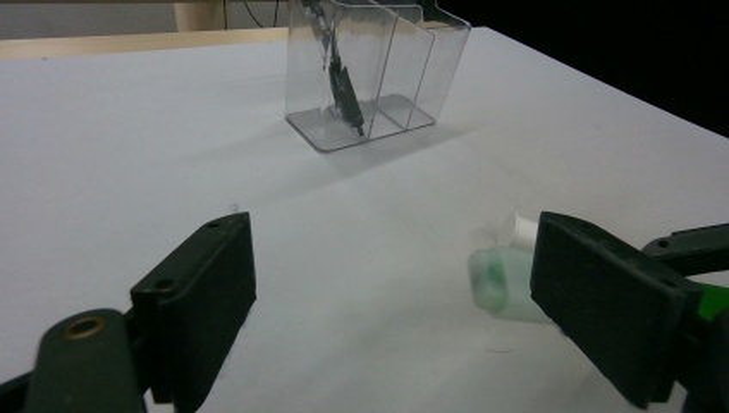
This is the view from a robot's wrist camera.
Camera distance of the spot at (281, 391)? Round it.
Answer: 15 centimeters
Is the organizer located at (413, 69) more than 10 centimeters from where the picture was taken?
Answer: Yep
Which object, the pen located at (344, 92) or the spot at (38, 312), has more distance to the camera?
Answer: The pen located at (344, 92)
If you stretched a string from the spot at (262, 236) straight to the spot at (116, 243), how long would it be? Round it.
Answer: 7 centimeters
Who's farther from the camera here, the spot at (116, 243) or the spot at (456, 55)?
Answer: The spot at (456, 55)
